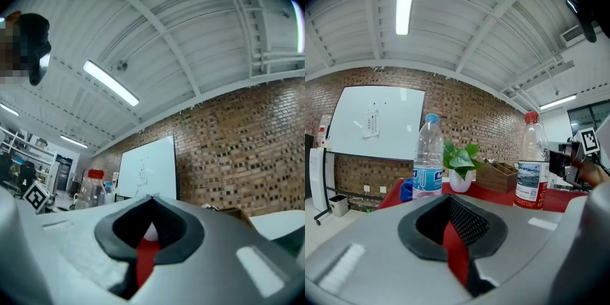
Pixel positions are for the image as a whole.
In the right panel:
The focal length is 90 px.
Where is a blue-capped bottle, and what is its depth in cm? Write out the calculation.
Location: (428, 157)
Opposite edges: (416, 156), (442, 157)
Span in pixels = sqrt((442 - 416)^2 + (157 - 156)^2) = 26 px
Real span ≈ 5.4 cm
Depth = focal length * real span / span in pixels = 90 * 5.4 / 26 = 18.7 cm
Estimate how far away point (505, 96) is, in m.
2.049
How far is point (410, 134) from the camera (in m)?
0.943
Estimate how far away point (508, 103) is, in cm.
212.9
